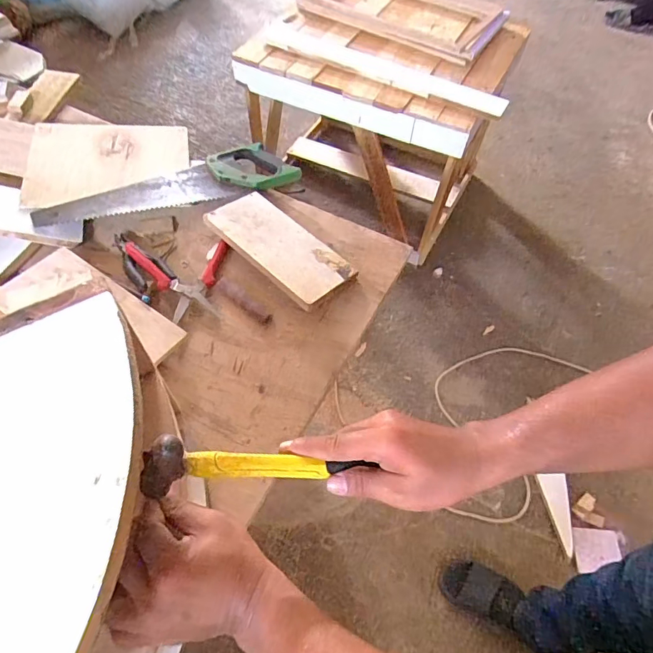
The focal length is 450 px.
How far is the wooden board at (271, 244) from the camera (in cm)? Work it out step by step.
Edge pixels: (226, 203), (331, 294)
Actual size ≈ 22.2 cm
Size in pixels = √((331 - 226)² + (294 - 203)²) = 139 px
Depth = focal length × actual size / size in pixels = 450 × 22.2 / 139 = 71.9 cm
